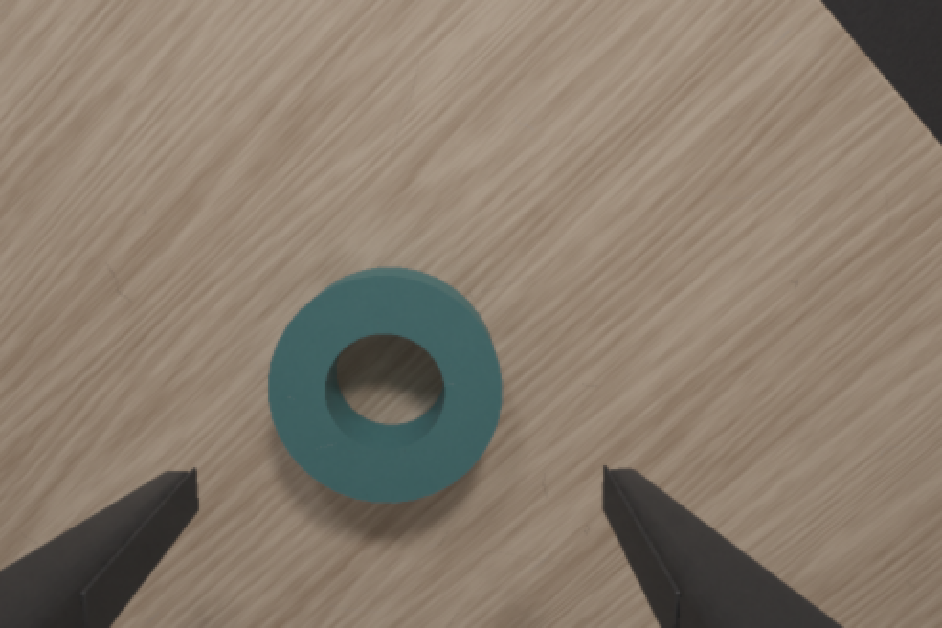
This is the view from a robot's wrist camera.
The TCP, moving up or down in the tool frame to center on the spot at column 776, row 146, needs to go 72 mm up.
Along the tool axis, the roll of tape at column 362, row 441 sits beyond the tool tip by 44 mm.
For the fingers to line up with the roll of tape, the hand should shift 13 mm to the left.
To line up with the spot at column 776, row 146, the gripper must shift right.
The forward offset of the spot at column 399, row 401 from the gripper's fingertips along the gripper's pointing direction is 61 mm.
In the pointing direction, the distance still to close between the jaws and the spot at column 776, row 146 is 61 mm.
